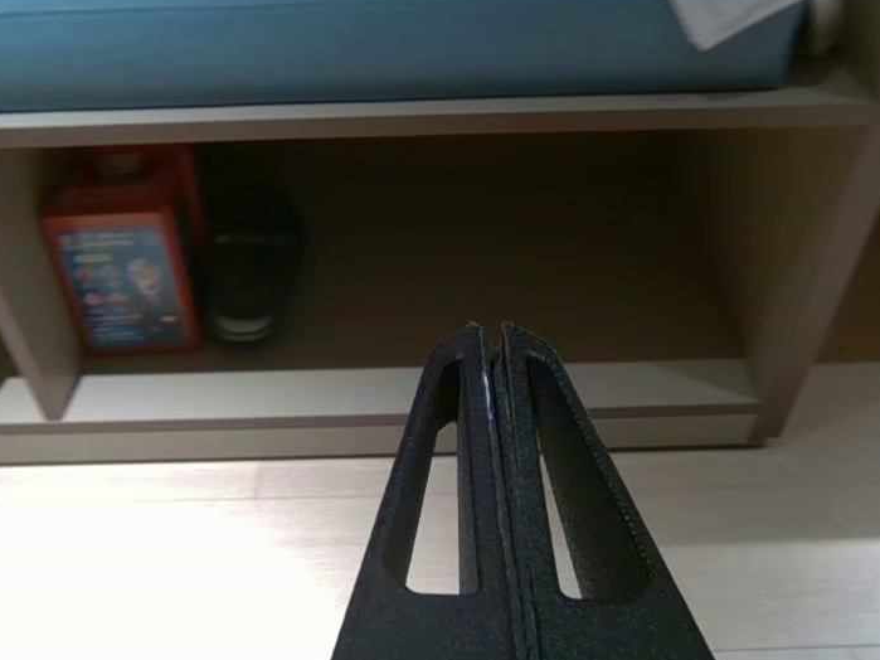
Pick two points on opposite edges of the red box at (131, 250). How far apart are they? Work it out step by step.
True size ~ 15.9 cm
Opposite edges: (51, 256), (201, 246)
Size in the image = sqrt((201 - 51)**2 + (256 - 246)**2) = 150 px
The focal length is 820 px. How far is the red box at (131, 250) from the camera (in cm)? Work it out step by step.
Depth = focal length * true size / size in the image = 820 * 15.9 / 150 = 86.9 cm
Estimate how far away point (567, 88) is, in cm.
67.4
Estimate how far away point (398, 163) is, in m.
1.234
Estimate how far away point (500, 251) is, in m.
1.095
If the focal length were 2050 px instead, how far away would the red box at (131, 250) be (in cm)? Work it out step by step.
Depth = focal length * true size / size in the image = 2050 * 15.9 / 150 = 217.3 cm
